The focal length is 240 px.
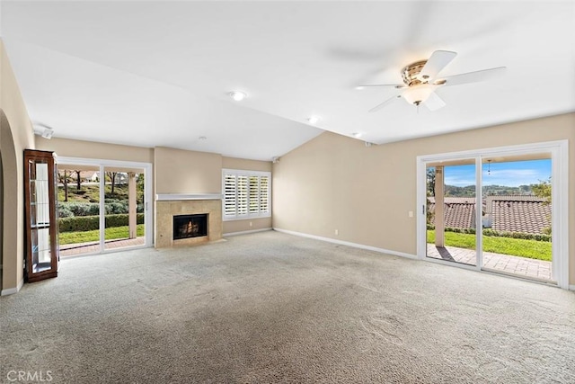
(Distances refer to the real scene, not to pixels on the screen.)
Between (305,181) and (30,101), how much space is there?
19.9ft

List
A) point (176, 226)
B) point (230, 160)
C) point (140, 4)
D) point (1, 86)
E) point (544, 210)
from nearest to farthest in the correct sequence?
point (140, 4) → point (1, 86) → point (544, 210) → point (176, 226) → point (230, 160)

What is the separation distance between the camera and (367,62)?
7.60 ft

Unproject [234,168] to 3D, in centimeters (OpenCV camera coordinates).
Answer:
(-175, -77, 798)

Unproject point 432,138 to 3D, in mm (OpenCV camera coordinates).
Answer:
(2953, -1079, 4949)

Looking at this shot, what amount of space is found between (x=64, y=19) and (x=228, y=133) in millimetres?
4345

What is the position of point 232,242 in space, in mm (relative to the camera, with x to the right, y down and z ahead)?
(-1555, 1416, 6844)

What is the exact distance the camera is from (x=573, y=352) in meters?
2.16

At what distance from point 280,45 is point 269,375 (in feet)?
8.79

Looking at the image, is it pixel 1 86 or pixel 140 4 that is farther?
pixel 1 86

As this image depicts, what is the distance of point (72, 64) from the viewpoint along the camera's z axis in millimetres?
2943

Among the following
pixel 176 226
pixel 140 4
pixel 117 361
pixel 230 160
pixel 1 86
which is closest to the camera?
pixel 140 4

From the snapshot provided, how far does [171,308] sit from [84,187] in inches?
187

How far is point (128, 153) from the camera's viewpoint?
6.00m

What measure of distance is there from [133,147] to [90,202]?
5.55ft

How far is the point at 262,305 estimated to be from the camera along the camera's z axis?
3.06 meters

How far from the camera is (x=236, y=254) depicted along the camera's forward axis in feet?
18.1

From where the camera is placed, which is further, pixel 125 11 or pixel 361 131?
pixel 361 131

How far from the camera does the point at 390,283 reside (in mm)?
3789

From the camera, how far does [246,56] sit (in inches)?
87.5

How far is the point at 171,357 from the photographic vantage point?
2100 millimetres

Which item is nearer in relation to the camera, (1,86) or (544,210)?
(1,86)

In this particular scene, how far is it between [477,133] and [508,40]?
9.61 ft
